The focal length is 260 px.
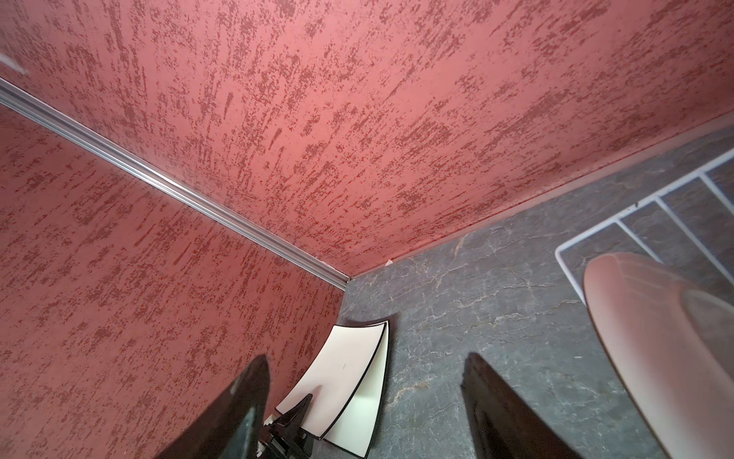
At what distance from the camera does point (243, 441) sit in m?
0.08

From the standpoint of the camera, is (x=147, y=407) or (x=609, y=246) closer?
(x=609, y=246)

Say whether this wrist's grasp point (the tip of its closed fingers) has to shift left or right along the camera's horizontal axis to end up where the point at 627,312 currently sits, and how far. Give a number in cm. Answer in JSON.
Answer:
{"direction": "right", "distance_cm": 12.8}

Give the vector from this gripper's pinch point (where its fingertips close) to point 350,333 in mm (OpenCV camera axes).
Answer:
(-28, 198, 528)

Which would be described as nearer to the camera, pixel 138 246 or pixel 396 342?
pixel 396 342

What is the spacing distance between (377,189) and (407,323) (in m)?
0.26

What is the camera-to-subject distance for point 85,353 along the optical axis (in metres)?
0.50

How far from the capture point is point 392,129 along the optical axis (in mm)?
399

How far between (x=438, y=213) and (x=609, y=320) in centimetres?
40.4

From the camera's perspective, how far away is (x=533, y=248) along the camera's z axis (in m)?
0.38

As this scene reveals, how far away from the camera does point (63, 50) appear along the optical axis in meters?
0.44

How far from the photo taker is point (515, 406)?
0.07 m

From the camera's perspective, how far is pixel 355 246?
709mm

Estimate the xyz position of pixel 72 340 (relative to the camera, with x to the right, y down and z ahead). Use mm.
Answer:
(-557, 211, 494)

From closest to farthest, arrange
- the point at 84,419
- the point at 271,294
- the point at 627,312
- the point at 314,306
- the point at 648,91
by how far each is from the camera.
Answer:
the point at 627,312 < the point at 648,91 < the point at 84,419 < the point at 271,294 < the point at 314,306

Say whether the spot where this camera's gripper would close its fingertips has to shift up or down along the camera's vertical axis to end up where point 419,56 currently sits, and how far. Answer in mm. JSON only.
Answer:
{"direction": "up", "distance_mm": 239}

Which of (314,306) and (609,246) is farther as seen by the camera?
(314,306)

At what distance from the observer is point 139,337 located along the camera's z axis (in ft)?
1.80

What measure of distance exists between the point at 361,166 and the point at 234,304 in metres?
0.49

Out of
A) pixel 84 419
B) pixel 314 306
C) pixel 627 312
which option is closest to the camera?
pixel 627 312

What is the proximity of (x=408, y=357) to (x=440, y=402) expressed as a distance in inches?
3.85

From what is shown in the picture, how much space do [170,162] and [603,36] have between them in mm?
796

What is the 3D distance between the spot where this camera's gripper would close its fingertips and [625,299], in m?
0.14

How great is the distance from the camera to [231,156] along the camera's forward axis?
539mm

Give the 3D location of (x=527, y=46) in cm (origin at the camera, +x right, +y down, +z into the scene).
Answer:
(17.9, -18.1, 28.0)

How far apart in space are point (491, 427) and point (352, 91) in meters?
0.38

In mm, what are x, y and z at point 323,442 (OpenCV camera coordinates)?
(-82, 433, 545)
